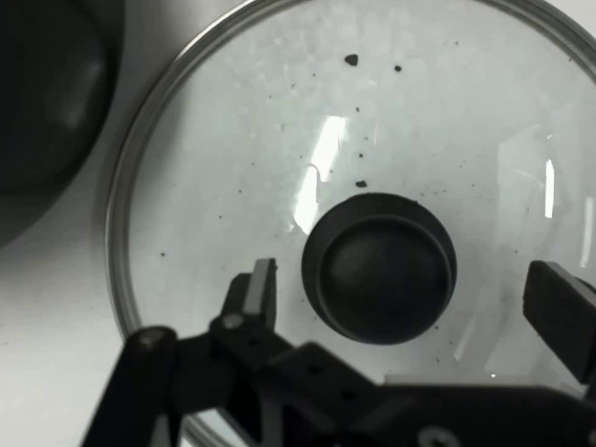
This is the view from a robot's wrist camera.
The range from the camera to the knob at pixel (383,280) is 0.170m.
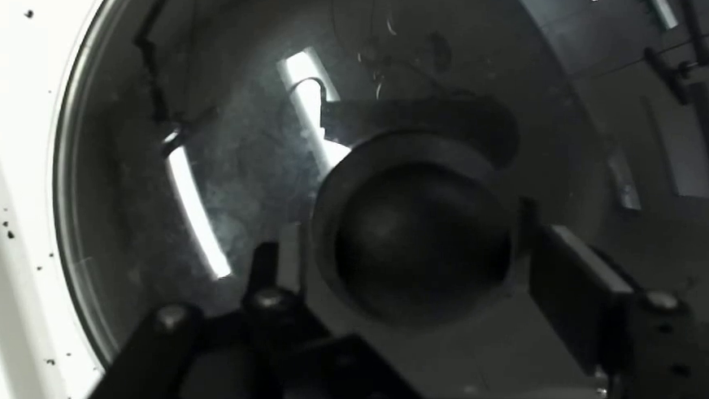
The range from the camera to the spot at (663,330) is 0.117m.
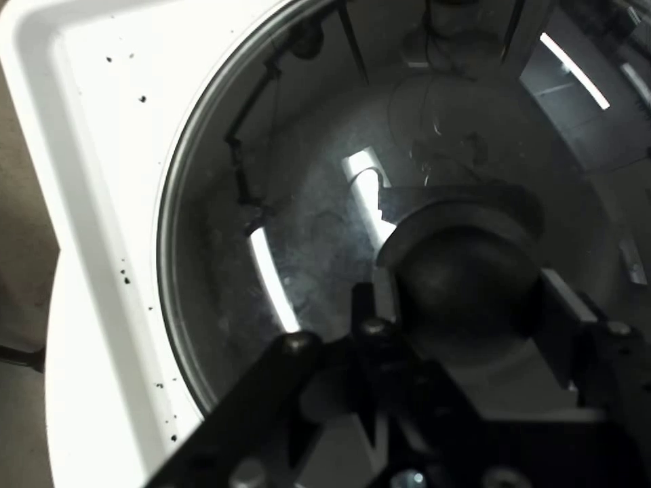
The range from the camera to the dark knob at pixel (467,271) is 0.149m.
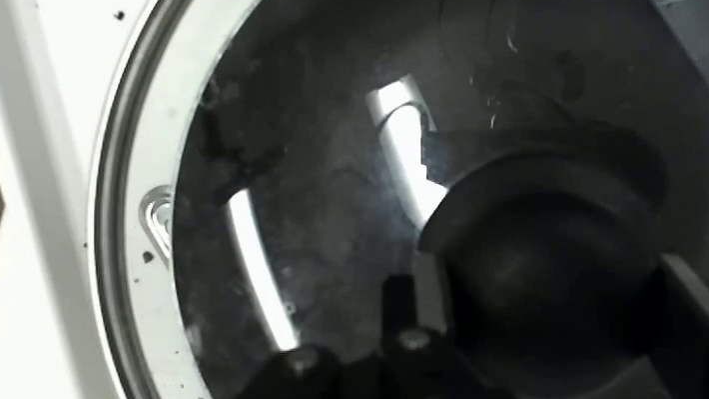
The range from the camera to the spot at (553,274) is 0.151m.
